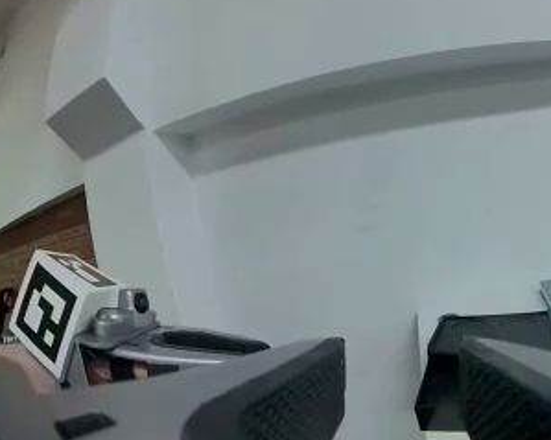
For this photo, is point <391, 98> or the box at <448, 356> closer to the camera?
Between point <391, 98> and the box at <448, 356>, the one more in the foreground is the box at <448, 356>.
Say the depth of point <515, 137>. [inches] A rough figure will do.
In this image, the depth of point <515, 137> is roughly 22in.
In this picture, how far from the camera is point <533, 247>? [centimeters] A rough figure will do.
Seen from the camera, point <533, 247> lies at a depth of 57cm.
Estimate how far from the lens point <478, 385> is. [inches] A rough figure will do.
From the viewpoint of this photo, point <478, 385> is 3in away.
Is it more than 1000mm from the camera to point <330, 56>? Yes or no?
No
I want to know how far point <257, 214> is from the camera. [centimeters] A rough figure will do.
From where the picture was taken, point <257, 214> is about 95cm away.
